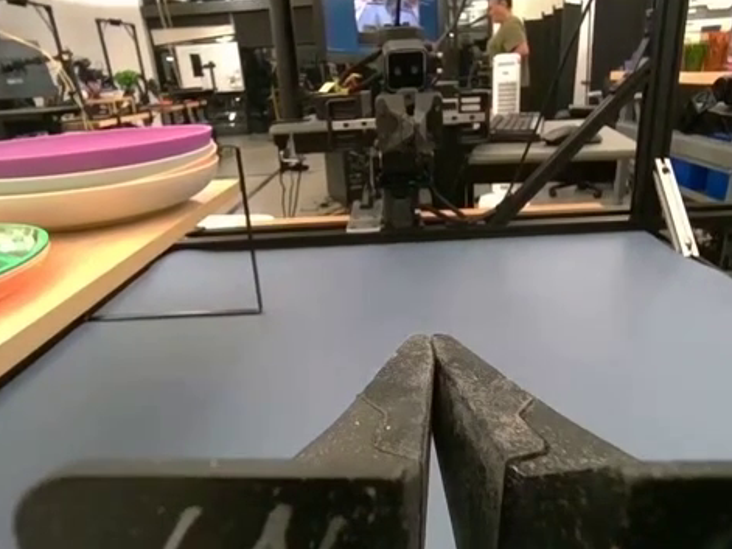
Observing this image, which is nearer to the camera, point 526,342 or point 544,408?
point 544,408

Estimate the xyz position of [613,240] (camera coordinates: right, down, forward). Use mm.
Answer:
(344, -48, 685)

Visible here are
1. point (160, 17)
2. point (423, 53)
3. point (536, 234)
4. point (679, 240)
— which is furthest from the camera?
point (160, 17)

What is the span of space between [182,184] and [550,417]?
0.350 m

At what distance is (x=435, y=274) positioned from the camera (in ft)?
1.989

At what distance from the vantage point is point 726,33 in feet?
7.089

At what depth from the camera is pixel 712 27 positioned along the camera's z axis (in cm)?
233.1

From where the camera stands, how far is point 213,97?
5.034 m

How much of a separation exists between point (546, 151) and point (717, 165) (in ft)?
5.325

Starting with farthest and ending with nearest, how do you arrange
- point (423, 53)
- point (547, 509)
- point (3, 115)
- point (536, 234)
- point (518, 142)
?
point (3, 115), point (518, 142), point (536, 234), point (423, 53), point (547, 509)

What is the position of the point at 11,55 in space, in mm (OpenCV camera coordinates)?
(-2669, -1653, 3890)

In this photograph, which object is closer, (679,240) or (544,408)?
(544,408)

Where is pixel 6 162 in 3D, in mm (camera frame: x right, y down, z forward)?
(-210, -66, 302)

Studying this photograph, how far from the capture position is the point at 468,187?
3.352 feet

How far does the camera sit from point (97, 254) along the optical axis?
31.2 cm

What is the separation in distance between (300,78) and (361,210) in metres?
0.434

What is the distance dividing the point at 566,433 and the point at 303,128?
102.9cm

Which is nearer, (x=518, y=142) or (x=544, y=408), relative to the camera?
(x=544, y=408)

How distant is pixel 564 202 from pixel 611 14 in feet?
10.632

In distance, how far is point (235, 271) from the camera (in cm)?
66.6

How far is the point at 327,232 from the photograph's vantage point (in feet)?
2.437

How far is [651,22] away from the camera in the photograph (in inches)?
25.53

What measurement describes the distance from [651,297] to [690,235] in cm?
20.2
